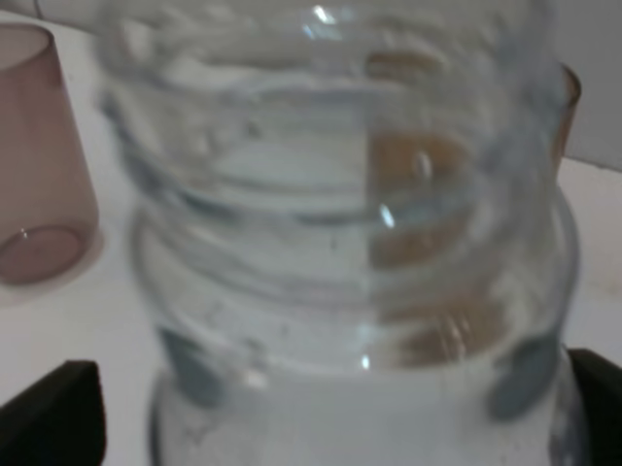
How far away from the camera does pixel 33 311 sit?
26.1 centimetres

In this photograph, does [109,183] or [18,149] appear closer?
[18,149]

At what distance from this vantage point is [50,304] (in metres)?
0.264

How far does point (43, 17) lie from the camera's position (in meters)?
0.559

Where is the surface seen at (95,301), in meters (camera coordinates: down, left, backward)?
(0.030, 0.096, -0.263)

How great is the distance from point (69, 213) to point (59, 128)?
0.136ft

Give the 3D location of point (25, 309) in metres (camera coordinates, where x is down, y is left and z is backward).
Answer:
(0.033, 0.126, -0.262)

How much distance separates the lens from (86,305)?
262 mm

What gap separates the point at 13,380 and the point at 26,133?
0.317ft

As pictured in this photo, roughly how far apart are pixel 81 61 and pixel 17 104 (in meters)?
0.261

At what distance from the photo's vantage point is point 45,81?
231 millimetres

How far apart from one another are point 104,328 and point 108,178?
11.1 cm

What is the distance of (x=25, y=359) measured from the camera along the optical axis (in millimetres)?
242

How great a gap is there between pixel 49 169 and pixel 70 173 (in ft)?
0.037

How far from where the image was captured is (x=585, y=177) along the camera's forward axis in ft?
1.122

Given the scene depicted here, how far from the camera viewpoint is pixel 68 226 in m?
0.270

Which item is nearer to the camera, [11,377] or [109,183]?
[11,377]

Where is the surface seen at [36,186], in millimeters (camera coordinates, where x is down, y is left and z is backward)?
(-20, 115, -249)

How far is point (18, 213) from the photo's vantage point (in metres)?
0.252

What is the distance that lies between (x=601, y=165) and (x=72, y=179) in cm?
29.1
